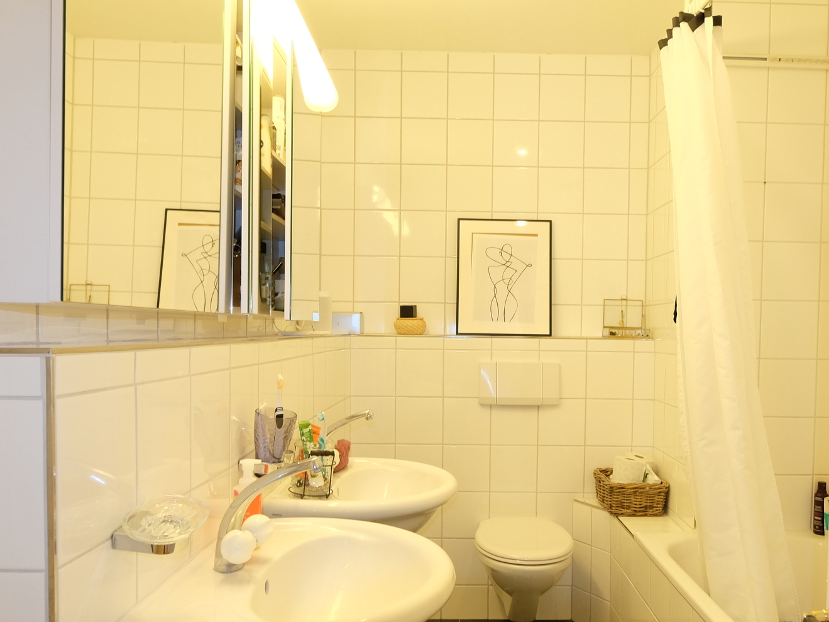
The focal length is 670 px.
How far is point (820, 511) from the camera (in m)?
2.260
